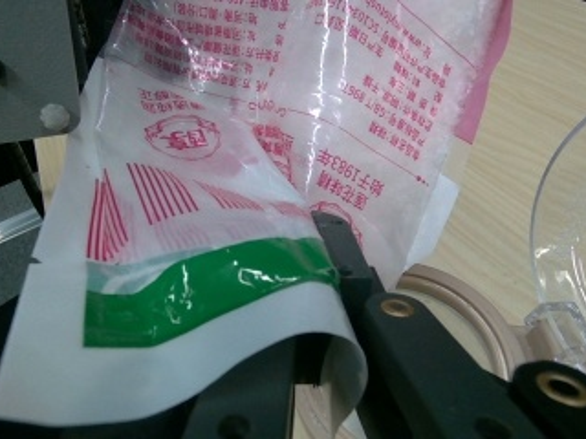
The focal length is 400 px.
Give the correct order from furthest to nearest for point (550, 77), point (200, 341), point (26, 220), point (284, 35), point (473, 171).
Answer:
point (26, 220)
point (550, 77)
point (473, 171)
point (284, 35)
point (200, 341)

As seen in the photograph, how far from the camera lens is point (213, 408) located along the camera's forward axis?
53 millimetres

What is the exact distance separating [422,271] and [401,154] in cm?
4.6

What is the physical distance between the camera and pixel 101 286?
0.066m

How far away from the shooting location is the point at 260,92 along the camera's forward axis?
0.139 meters

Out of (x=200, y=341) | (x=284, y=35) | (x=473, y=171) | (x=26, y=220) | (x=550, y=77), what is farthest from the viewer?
(x=26, y=220)

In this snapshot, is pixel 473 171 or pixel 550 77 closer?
pixel 473 171

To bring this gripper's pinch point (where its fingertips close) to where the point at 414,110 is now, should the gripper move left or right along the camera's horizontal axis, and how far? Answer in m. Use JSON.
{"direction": "right", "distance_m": 0.043}

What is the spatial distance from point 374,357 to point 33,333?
55mm

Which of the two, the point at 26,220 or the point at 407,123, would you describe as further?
the point at 26,220

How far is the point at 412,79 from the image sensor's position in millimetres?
153

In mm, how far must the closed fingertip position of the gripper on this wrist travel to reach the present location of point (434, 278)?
67

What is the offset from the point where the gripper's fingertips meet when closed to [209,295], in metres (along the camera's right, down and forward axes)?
(-0.017, 0.006, -0.046)

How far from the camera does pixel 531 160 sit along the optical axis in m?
0.309

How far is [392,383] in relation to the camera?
63 millimetres

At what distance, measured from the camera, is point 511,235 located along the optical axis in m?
0.270

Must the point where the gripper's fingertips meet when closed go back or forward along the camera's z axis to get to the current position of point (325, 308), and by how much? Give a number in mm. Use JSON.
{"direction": "back", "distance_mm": 42}

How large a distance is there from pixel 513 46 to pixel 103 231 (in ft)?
1.509

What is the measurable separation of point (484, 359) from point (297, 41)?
13.1 cm

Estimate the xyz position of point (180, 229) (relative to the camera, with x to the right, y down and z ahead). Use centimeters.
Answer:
(-2.2, 0.2, 7.7)

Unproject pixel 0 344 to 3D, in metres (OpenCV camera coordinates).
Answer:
(-0.270, 0.116, 0.353)

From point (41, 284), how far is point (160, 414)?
31mm

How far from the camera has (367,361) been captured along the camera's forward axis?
0.072m

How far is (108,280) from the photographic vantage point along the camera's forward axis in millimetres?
68

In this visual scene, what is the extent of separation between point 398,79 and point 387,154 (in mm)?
29

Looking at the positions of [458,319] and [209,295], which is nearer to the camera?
[209,295]

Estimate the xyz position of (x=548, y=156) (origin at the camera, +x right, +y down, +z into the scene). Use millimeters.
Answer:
(194, -48, 310)
